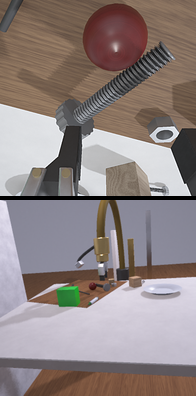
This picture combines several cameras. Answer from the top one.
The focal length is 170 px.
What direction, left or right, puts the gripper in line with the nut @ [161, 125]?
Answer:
right
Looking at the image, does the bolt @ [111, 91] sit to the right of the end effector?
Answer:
no
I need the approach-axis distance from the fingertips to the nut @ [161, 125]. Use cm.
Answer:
3.7 cm
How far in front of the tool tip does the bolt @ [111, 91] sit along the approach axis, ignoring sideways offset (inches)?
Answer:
1.1 in
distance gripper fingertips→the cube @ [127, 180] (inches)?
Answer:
5.3 in
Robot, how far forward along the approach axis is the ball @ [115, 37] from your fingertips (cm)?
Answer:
1.5 cm
